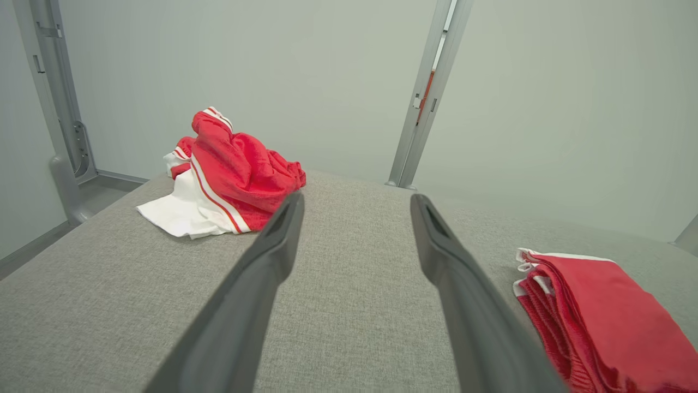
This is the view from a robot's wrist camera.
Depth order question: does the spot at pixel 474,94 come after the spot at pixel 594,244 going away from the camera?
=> Yes
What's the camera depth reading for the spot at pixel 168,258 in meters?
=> 0.257
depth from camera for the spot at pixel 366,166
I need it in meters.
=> 0.804
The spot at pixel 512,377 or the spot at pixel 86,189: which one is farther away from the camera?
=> spot at pixel 86,189
